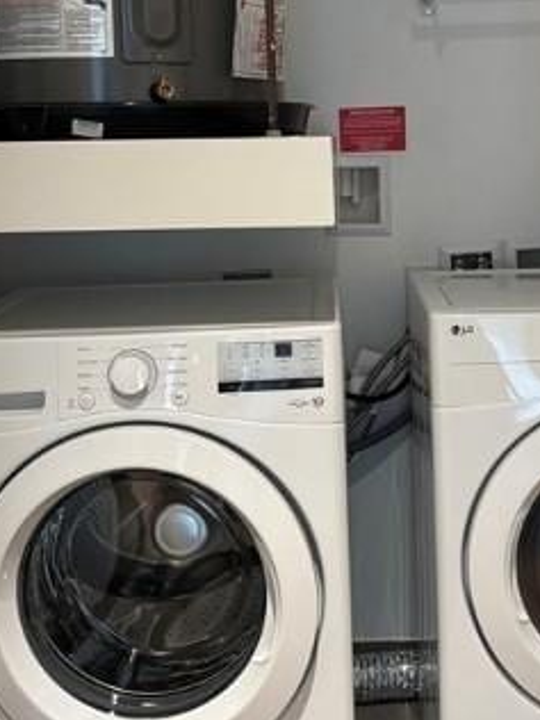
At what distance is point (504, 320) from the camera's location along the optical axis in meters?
1.86

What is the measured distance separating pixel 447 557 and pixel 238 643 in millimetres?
338

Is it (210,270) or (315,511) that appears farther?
(210,270)

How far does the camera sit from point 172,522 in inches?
74.6

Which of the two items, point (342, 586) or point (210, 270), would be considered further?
point (210, 270)

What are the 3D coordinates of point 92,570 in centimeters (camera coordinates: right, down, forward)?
(-26, 31, 193)

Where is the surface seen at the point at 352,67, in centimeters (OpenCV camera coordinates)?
(16, -59, 248)

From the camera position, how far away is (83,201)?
169 centimetres

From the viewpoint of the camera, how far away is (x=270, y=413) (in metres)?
1.79

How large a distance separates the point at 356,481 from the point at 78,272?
706 millimetres

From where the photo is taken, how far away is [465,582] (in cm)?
191

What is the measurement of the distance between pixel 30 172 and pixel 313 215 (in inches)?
15.2

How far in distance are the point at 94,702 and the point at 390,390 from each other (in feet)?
2.91

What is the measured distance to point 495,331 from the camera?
186 cm

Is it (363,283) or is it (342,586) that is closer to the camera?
(342,586)

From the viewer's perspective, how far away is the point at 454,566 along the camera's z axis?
1917 millimetres

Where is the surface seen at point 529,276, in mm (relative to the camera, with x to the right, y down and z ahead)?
(478, -154, 2294)

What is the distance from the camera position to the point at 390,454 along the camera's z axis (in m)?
2.56

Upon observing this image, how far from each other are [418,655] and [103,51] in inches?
54.3

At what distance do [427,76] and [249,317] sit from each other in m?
0.86

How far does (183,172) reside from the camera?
5.54ft
